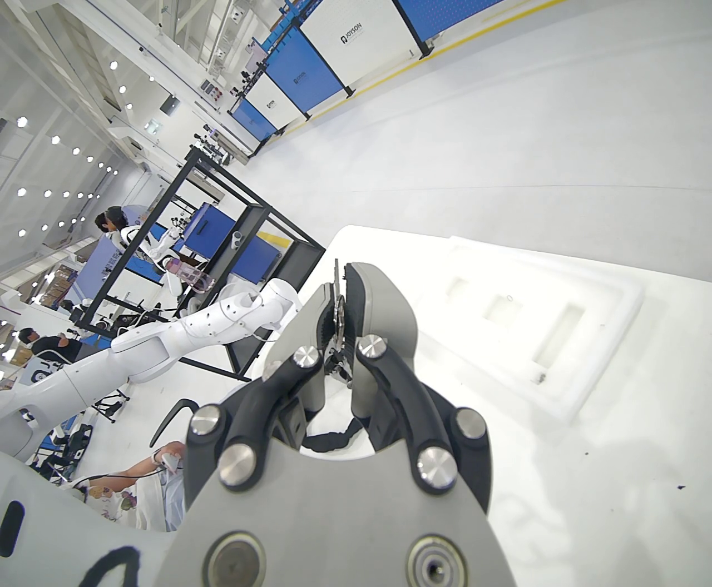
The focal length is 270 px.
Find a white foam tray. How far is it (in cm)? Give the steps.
Position in the image: (540, 323)
Opposite edges: (442, 259), (610, 358)
Size in pixels = √((610 − 442)² + (358 − 259)²) = 195 px
Real size ≈ 30.3 cm
Depth = focal length × real size / size in pixels = 270 × 30.3 / 195 = 42.0 cm
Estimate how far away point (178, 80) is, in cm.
419.4
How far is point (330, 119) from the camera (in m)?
3.787
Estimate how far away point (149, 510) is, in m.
0.745
